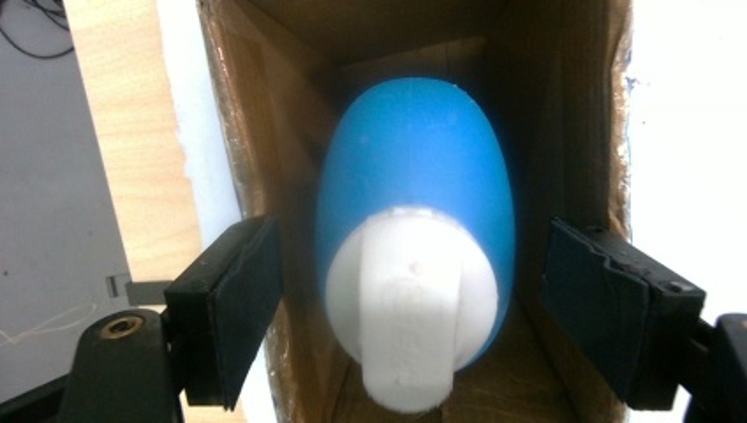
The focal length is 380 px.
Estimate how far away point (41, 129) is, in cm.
105.6
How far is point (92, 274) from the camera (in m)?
1.113
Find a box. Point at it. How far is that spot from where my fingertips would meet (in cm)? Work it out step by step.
Where the fingertips would meet: at (406, 237), depth ≈ 11.4 cm
Box: at (531, 53), depth ≈ 14.7 cm
Forward = object depth - fingertip depth = 14.7 - 11.4 = 3.3 cm
Right of the fingertips ≈ 5.1 cm
Down from the fingertips ≈ -6.9 cm
Distance = √(forward² + right² + down²) = √(3.3² + 5.1² + (-6.9)²) = 9.2 cm
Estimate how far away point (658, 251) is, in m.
0.247
